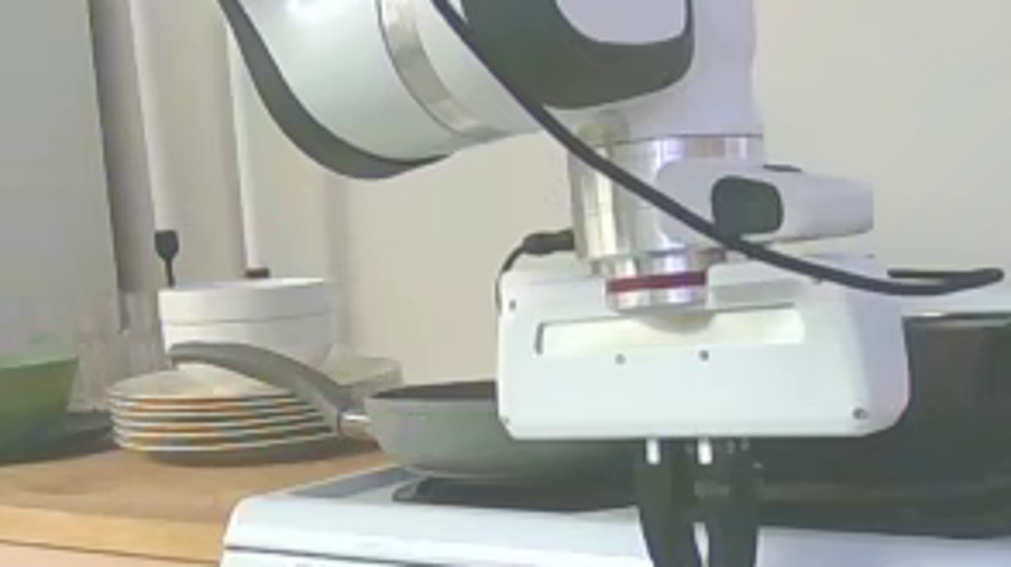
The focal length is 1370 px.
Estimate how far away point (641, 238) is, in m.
0.558
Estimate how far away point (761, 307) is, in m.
0.557
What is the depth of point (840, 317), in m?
0.527
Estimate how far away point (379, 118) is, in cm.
53.3
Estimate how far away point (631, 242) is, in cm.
55.9
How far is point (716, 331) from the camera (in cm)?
57.1
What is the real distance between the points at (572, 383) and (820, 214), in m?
0.150
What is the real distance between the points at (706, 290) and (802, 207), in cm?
6.4
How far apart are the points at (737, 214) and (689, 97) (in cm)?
5.4
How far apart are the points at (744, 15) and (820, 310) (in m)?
0.132
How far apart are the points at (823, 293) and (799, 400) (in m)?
0.046
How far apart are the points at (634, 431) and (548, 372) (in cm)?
5.3
